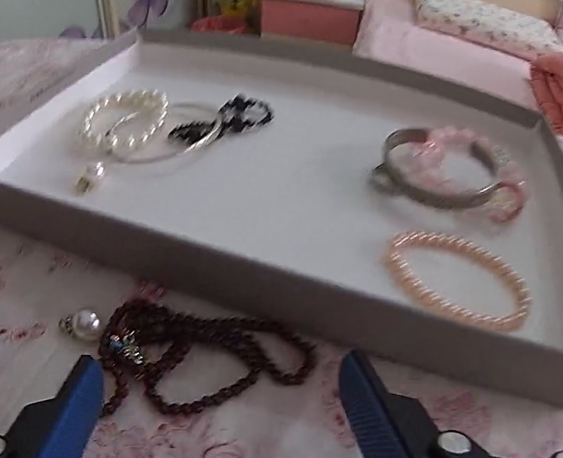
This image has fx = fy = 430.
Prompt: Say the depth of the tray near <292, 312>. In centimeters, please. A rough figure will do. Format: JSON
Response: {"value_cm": 15}

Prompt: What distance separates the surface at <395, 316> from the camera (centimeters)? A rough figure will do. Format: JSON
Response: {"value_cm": 13}

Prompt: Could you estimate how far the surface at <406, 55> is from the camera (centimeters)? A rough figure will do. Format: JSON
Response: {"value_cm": 123}

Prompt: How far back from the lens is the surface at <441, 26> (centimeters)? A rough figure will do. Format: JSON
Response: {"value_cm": 144}

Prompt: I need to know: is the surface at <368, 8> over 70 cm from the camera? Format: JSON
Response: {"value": true}

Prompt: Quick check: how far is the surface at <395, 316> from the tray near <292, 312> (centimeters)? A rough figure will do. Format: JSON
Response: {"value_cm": 4}

